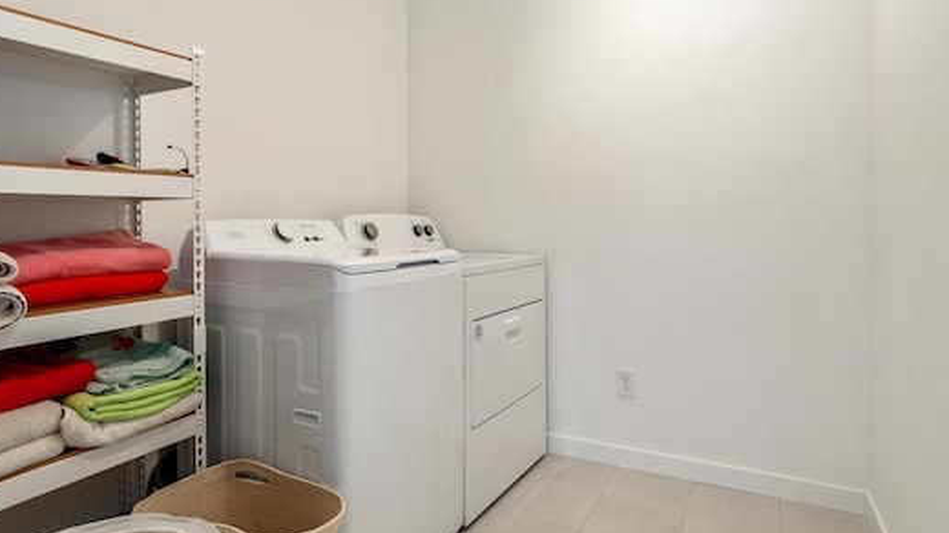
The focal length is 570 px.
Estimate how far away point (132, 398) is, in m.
1.22
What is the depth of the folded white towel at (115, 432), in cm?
114.7
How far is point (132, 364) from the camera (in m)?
1.33
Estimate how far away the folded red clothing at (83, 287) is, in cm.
119.6
